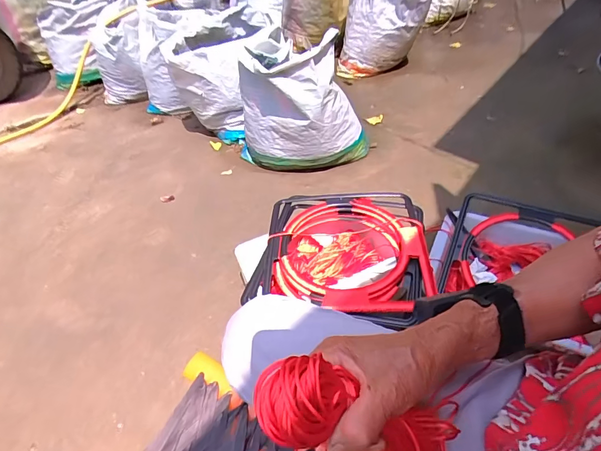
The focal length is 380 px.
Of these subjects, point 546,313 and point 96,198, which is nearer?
point 546,313

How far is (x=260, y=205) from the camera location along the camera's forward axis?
125.5 cm

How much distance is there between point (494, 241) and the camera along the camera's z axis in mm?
946

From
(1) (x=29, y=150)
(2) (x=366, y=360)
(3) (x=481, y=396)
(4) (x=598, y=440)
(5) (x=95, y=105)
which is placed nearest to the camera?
(4) (x=598, y=440)

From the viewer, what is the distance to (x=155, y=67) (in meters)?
1.68

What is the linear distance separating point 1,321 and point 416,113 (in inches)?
60.88

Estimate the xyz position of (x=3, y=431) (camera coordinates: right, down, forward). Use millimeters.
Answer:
(-598, 415, 764)

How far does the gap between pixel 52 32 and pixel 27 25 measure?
0.986ft

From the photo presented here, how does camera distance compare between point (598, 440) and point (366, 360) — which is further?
point (366, 360)

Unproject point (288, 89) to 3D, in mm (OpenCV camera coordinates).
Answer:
(-34, -395, 1103)

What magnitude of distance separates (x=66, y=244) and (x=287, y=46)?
0.99m

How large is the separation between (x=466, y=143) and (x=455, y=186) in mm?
261

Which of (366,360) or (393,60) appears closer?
(366,360)

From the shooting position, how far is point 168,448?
0.42 meters

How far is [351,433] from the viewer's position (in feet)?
0.80

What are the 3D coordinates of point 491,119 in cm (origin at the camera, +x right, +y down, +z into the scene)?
(76.4, -42.2, 151.4)

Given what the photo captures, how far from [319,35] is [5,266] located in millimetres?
1910

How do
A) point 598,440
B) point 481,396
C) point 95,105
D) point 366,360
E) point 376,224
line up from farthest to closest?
point 95,105
point 376,224
point 481,396
point 366,360
point 598,440

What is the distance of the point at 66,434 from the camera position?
754 mm

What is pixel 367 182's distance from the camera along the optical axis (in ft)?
4.17

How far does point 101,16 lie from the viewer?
2.10 meters

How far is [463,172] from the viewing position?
1259mm

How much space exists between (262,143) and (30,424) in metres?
0.98
